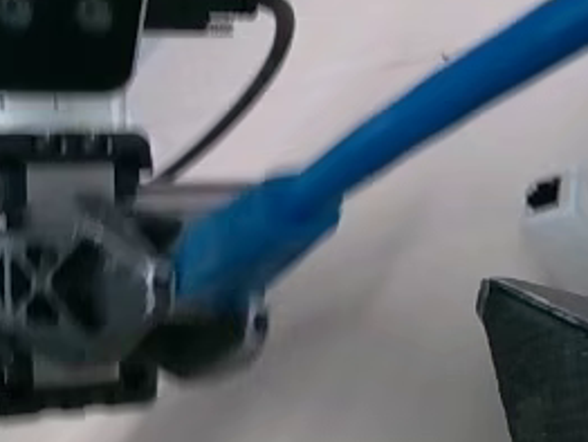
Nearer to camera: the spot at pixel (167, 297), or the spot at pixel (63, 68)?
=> The nearer one is the spot at pixel (167, 297).
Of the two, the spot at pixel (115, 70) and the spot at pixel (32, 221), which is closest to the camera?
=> Going with the spot at pixel (32, 221).
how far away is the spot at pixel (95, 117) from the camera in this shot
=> Roughly 21.1 cm from the viewpoint.
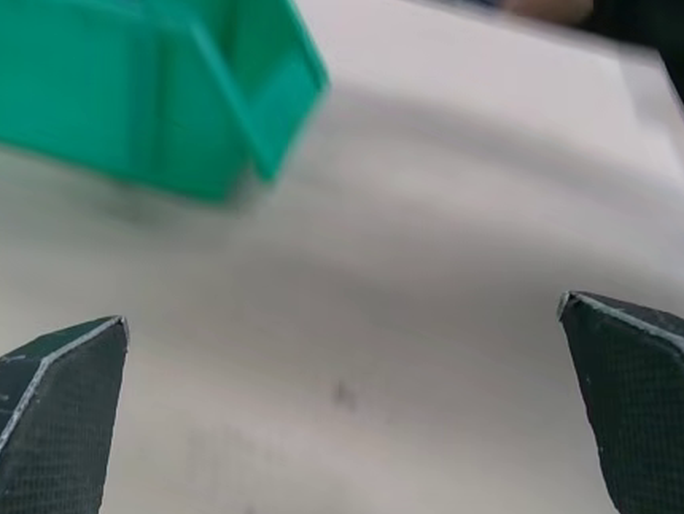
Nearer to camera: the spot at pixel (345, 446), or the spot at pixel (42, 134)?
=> The nearer one is the spot at pixel (345, 446).
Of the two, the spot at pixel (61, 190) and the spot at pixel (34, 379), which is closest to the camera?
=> Going with the spot at pixel (34, 379).
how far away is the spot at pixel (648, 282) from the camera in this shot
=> Roughly 29.1 cm from the viewpoint.
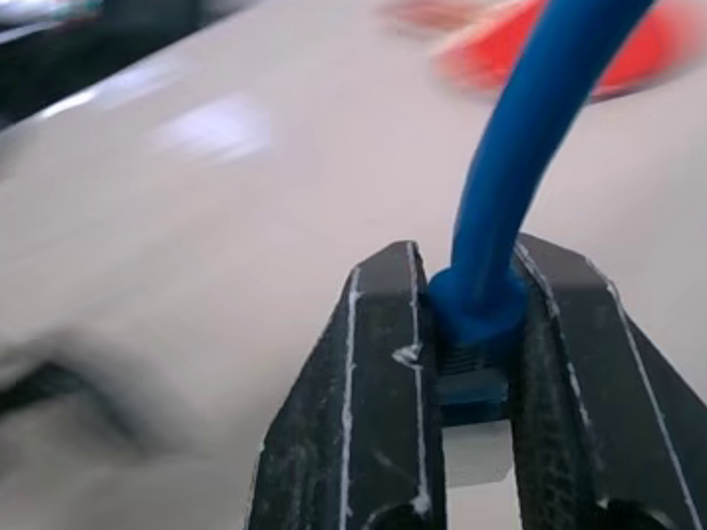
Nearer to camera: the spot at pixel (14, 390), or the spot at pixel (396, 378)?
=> The nearer one is the spot at pixel (396, 378).
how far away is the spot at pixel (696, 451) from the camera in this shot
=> Roughly 6.4 cm from the viewpoint.
